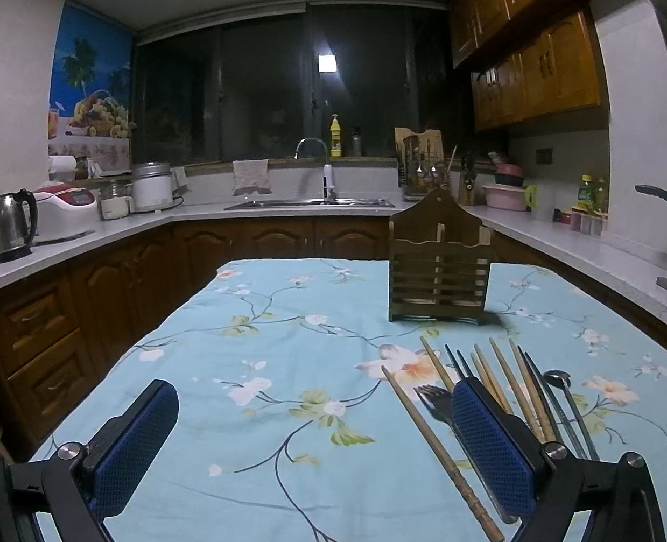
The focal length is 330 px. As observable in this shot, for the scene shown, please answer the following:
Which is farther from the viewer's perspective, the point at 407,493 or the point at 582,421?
the point at 582,421

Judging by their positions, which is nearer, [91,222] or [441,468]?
[441,468]

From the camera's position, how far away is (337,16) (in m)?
1.80

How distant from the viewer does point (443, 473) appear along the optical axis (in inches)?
7.98

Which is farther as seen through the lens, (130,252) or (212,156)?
(212,156)

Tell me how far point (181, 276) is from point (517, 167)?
1922 millimetres

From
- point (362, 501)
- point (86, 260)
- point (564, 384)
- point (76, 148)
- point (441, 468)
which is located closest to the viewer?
point (362, 501)

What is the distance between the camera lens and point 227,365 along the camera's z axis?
0.35 metres

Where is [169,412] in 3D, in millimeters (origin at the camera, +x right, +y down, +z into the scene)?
(-54, 47, 94)

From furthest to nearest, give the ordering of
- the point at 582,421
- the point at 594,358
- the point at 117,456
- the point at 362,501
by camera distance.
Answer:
the point at 594,358
the point at 582,421
the point at 362,501
the point at 117,456

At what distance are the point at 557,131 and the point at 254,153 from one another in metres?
1.84

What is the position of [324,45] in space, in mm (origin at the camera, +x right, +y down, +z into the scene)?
(-37, -1531, 1879)

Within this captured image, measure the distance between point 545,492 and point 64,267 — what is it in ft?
3.83

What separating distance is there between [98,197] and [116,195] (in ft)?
0.46

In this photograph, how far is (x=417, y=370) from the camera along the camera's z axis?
342mm

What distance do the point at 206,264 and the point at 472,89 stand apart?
192.1 cm

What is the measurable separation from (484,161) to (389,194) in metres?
0.71

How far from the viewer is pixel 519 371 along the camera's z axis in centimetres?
32.4

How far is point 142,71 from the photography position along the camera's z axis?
189.6 centimetres

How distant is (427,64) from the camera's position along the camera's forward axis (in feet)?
6.11

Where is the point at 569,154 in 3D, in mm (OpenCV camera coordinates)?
(1187, -592, 1282)

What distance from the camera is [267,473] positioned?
20.6 centimetres

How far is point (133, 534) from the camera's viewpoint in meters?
0.13
